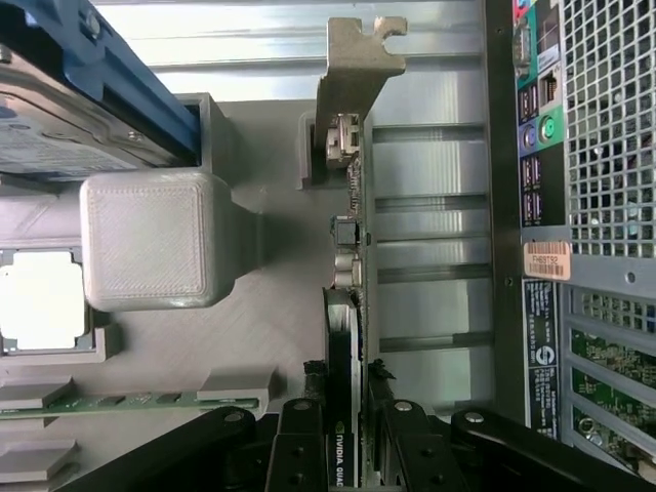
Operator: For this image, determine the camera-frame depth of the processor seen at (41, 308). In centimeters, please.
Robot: 20
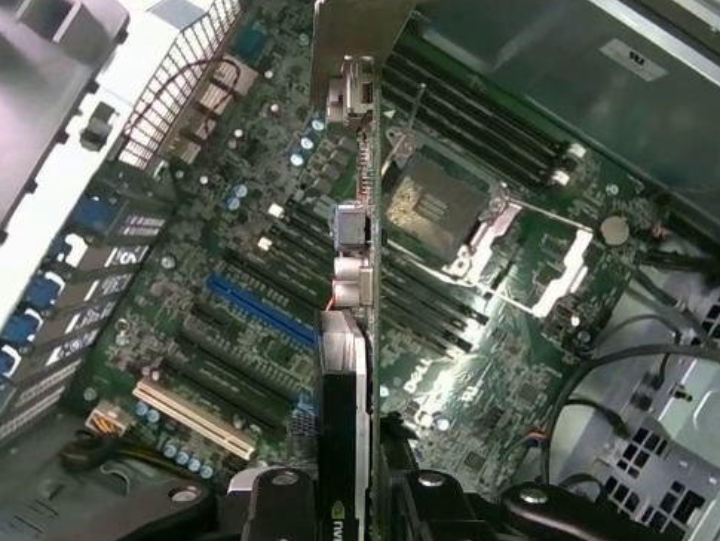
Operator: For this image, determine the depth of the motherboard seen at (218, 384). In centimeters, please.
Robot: 38
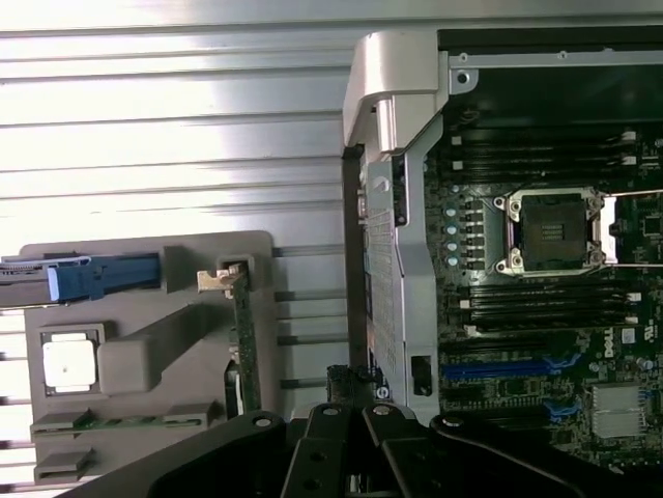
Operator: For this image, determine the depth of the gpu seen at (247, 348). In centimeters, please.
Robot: 30
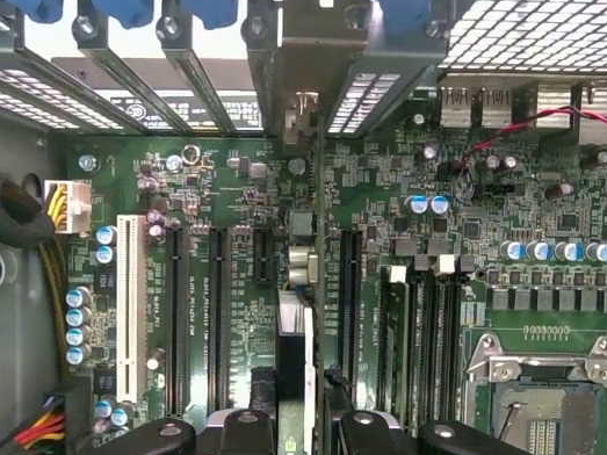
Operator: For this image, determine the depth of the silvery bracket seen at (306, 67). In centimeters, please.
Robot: 12
